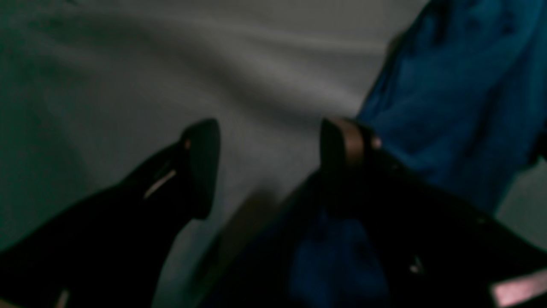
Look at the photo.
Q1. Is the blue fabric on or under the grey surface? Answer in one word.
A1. On

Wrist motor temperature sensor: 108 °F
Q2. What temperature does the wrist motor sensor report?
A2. 108 °F

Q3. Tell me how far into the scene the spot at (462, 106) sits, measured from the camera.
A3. 15.1 cm from the camera.

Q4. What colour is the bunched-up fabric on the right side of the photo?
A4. The bunched-up fabric is dark blue.

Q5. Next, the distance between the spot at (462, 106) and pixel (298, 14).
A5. About 12.6 cm.

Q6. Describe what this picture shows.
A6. A dim close-up shows two black gripper fingers near a crumpled blue cloth lying on a grey surface.

